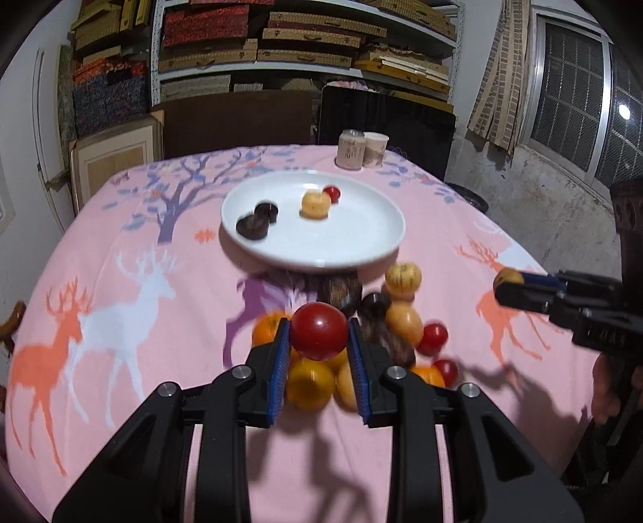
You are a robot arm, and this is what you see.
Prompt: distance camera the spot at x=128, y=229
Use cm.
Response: 30.5

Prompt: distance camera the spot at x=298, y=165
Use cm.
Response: 53.6

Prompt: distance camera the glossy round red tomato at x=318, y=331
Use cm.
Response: 10.6

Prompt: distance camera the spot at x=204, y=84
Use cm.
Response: 96.0

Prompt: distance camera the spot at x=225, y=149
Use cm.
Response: 118.0

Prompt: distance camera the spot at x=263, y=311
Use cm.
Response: 23.8

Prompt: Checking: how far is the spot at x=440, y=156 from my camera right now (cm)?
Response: 151.6

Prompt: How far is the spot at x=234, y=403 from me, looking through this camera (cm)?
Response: 6.3

